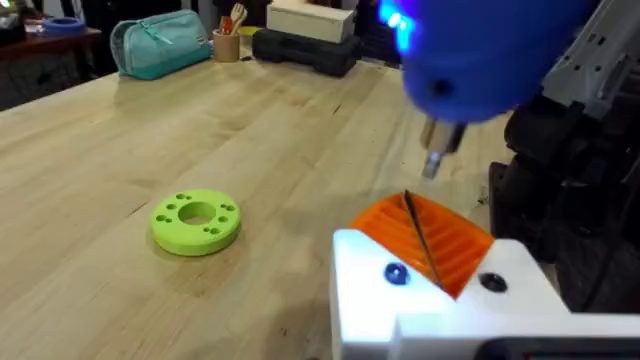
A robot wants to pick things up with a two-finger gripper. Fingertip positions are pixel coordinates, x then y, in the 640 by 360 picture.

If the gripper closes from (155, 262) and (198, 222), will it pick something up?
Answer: Yes

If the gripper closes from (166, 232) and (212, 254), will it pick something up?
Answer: No

